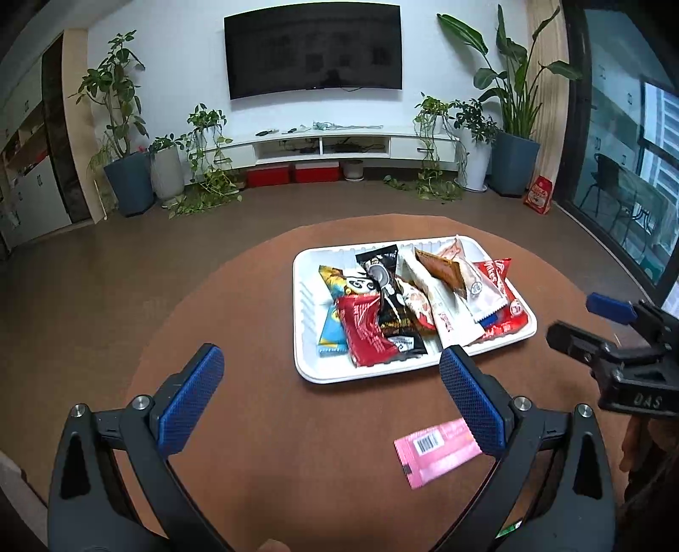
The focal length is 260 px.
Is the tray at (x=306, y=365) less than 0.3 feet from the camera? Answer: No.
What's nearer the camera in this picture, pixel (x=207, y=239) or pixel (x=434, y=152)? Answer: Pixel (x=207, y=239).
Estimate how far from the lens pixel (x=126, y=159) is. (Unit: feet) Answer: 4.8 feet.
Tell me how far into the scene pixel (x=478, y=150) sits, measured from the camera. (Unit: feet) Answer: 5.8 feet.
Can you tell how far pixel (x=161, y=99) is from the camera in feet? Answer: 4.8 feet.
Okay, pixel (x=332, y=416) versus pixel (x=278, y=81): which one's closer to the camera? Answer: Pixel (x=332, y=416).
